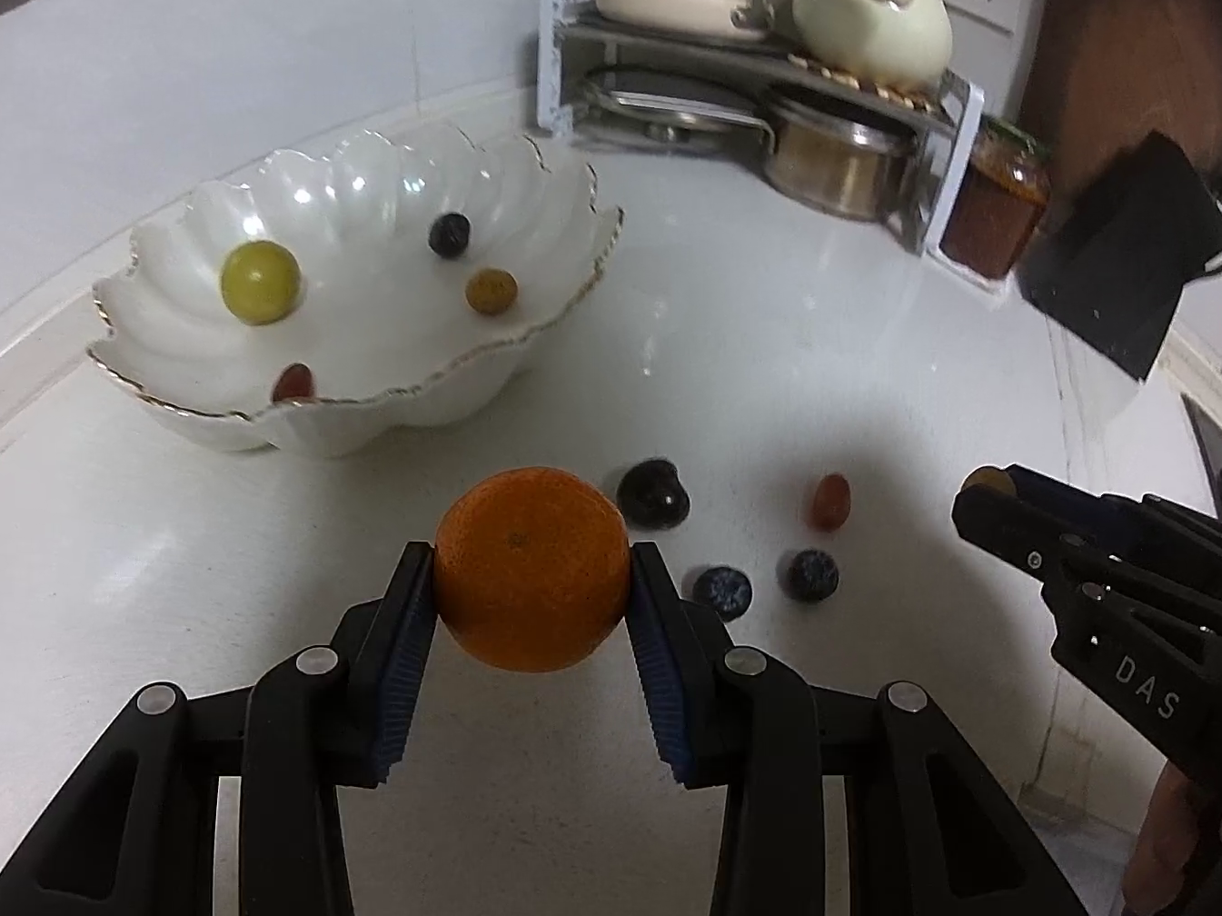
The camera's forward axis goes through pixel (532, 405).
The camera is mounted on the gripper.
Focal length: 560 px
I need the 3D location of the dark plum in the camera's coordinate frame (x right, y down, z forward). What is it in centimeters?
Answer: (4.7, 3.1, 20.9)
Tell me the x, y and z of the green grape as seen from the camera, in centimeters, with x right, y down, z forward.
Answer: (-14.8, -7.2, 27.6)
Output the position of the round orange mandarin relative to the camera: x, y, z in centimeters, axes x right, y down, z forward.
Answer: (0.1, 2.9, 10.3)
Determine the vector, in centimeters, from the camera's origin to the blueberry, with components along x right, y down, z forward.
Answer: (-4.9, -11.1, 33.1)
